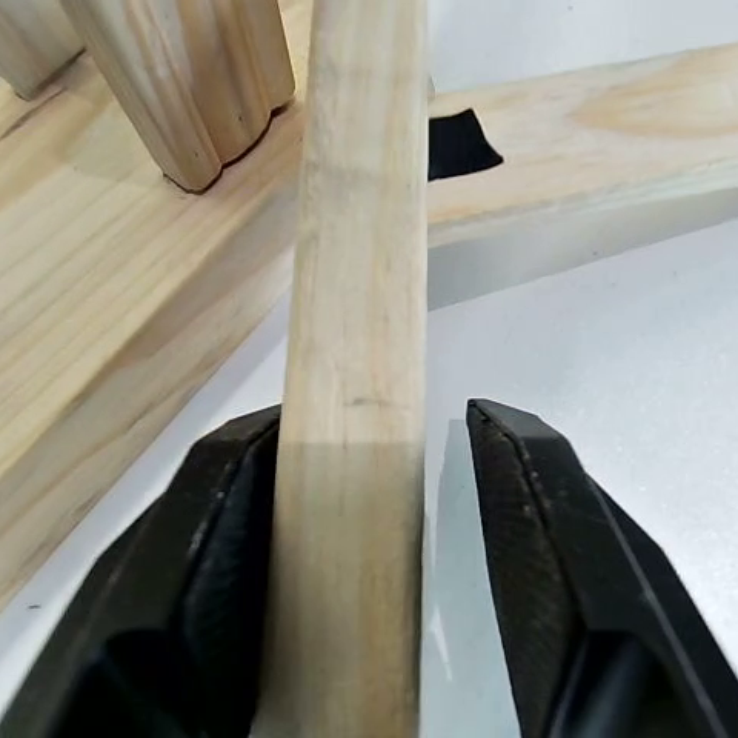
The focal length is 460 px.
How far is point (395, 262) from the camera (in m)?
0.09
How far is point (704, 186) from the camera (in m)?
0.11
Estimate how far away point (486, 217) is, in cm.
11.0
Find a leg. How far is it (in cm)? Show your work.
Location: (359, 308)
Opposite edges: (286, 367), (425, 371)
Size in the image = sqrt((425 - 286)**2 + (371 - 367)**2) = 139 px
True size ~ 2.4 cm
Depth = focal length * true size / size in the image = 460 * 2.4 / 139 = 7.9 cm
